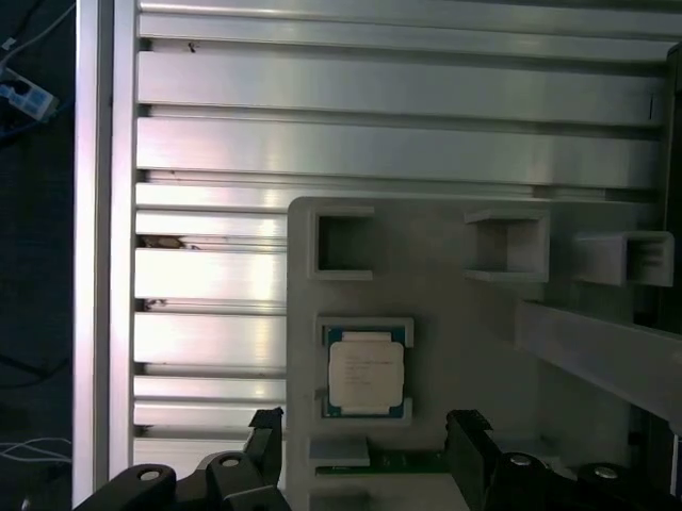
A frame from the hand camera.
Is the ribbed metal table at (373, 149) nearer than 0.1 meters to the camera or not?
nope

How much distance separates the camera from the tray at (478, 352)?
26.0 centimeters.

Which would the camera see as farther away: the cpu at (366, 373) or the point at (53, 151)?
The point at (53, 151) is farther.

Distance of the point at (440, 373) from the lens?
25.9 centimeters, roughly.

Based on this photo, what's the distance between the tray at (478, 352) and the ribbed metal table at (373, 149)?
Somewhere around 14.1 centimeters.

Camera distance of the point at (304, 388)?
I'd say 25.6 centimeters.

